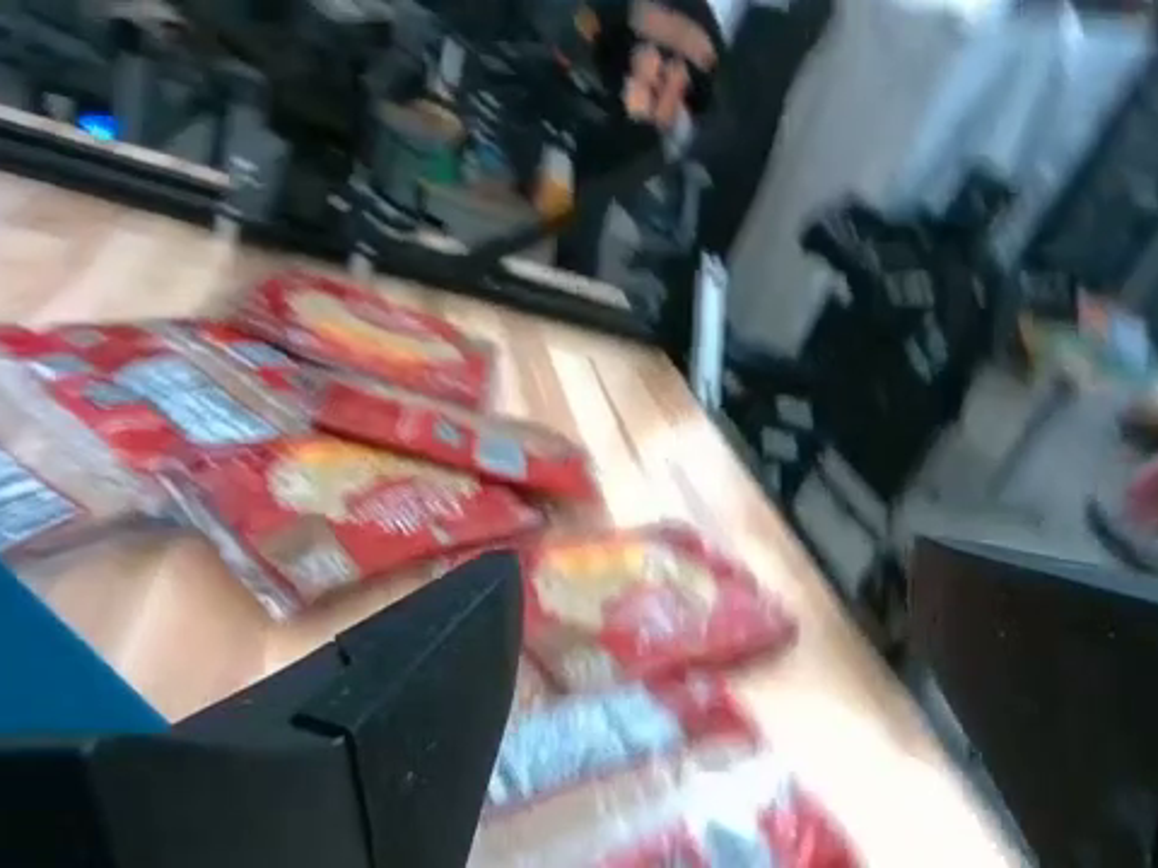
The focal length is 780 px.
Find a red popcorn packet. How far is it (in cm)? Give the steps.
Location: (314, 314)
Edge pixels: (246, 297), (494, 371)
Span in pixels = sqrt((494 - 246)^2 + (371 - 297)^2) = 259 px
Physical span ≈ 17.2 cm
Distance from the camera = focal length * physical span / span in pixels = 780 * 17.2 / 259 = 51.8 cm
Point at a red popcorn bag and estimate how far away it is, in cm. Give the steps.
Location: (515, 454)
Edge pixels: (319, 394), (591, 476)
Span in pixels = sqrt((591 - 319)^2 + (476 - 394)^2) = 284 px
Physical span ≈ 17.2 cm
Distance from the camera = focal length * physical span / span in pixels = 780 * 17.2 / 284 = 47.2 cm
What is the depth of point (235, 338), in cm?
48.3
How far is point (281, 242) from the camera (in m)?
0.689
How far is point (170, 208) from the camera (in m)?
0.674
